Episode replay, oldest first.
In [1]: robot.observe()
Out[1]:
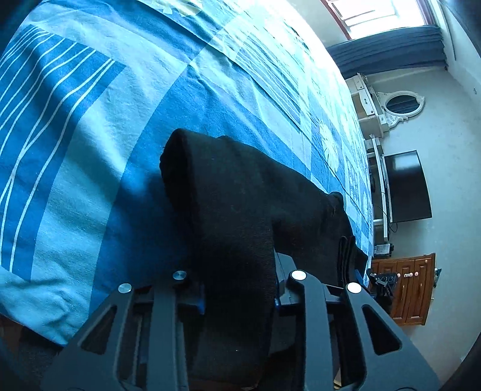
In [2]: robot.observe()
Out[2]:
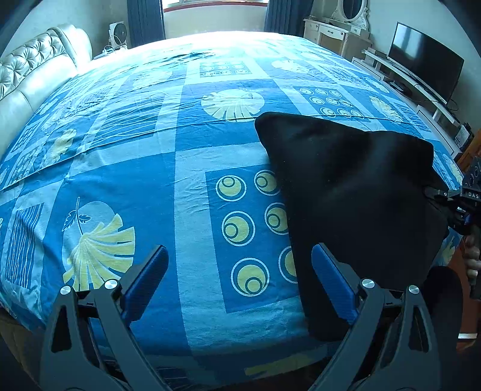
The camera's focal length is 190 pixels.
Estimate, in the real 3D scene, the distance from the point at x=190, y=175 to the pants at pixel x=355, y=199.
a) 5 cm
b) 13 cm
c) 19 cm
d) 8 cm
c
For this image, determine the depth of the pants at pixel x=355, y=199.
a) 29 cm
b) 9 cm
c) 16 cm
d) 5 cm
c
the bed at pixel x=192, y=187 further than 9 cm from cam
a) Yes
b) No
a
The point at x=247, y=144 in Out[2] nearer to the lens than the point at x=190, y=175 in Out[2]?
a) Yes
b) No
b
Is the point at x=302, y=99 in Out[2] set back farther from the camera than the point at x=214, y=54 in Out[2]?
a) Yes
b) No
b
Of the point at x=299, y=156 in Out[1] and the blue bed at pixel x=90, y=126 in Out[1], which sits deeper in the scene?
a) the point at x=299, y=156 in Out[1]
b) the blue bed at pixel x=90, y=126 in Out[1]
a
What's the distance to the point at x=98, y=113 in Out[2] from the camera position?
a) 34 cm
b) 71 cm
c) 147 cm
a
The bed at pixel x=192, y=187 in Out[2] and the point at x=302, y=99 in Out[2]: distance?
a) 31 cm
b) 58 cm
a
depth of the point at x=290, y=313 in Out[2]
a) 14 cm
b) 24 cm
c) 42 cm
a
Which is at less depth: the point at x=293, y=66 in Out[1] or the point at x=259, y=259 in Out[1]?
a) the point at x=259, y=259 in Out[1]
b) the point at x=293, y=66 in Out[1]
a
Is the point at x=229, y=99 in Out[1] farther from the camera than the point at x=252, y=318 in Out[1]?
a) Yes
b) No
a
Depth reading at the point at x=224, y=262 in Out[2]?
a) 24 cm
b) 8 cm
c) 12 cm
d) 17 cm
d
